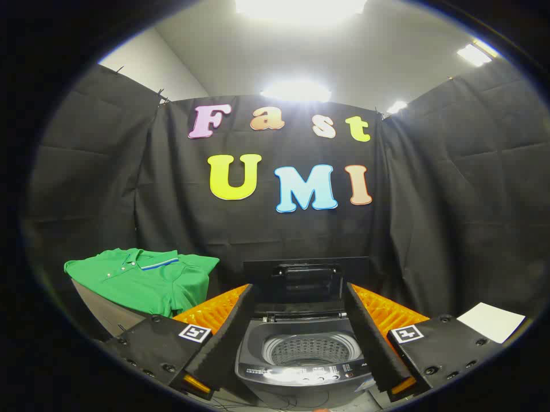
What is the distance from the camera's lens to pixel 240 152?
1.149m

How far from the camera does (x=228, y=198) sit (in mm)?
1091

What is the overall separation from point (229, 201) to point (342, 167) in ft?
2.462

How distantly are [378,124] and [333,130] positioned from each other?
1.445 feet

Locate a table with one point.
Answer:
(99,312)

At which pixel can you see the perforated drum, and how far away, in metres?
(309,350), 0.433 metres

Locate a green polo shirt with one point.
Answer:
[145, 279]

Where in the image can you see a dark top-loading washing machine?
(300, 371)

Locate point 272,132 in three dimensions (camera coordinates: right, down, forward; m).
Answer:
(-0.033, -0.570, 1.184)

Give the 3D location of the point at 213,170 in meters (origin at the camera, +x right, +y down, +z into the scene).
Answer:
(-0.383, -0.253, 1.105)

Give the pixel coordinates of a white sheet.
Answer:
(492,322)

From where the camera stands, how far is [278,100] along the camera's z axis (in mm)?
1241

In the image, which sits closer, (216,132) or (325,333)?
(325,333)

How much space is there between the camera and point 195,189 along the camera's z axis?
106.1 centimetres

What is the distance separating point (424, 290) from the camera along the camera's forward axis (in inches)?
26.40

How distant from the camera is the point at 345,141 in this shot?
1.181 metres

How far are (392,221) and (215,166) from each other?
114.2 cm

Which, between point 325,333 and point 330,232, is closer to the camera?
point 325,333

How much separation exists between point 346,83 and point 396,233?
100.69 inches

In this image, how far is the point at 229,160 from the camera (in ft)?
3.702

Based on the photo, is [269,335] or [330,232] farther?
[330,232]

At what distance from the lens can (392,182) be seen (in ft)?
3.412
